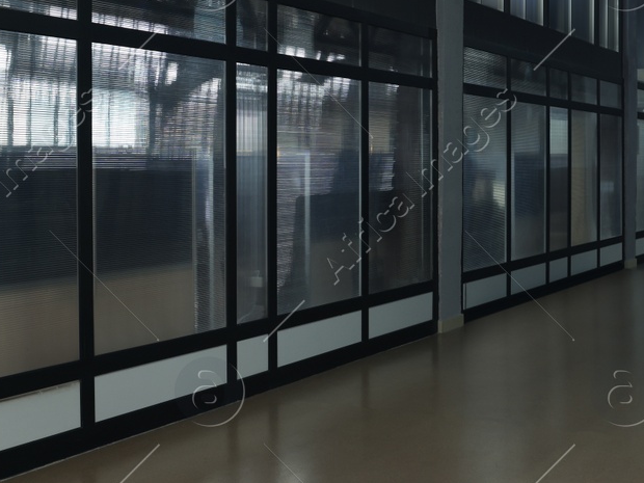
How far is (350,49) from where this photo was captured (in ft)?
26.7

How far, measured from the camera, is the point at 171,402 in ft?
21.1

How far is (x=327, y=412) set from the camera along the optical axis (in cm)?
671

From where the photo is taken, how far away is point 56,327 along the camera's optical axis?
5589mm

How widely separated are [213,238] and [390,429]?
1545mm

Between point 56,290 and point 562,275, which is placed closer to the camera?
point 56,290

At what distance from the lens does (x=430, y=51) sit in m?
9.35

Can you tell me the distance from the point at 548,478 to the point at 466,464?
17.5 inches

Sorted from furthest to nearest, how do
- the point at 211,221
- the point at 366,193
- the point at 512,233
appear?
the point at 512,233
the point at 366,193
the point at 211,221

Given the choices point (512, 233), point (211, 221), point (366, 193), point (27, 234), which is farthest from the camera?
point (512, 233)

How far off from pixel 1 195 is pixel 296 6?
288cm

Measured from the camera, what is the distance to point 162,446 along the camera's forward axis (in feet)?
19.6

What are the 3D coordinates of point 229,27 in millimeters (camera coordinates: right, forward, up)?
(-559, 6730, 1303)

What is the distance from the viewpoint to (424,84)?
9239mm

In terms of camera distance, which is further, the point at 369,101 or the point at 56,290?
the point at 369,101

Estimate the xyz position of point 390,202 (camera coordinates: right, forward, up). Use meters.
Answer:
(0.55, 8.78, 0.32)

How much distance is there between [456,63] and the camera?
9761mm

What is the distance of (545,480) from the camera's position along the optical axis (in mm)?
5239

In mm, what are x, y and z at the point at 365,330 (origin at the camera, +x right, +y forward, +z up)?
(339, 8503, -679)

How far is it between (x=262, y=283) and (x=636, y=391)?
2564 mm

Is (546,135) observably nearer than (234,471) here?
No

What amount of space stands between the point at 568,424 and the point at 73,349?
278cm

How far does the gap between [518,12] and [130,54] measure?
6503mm
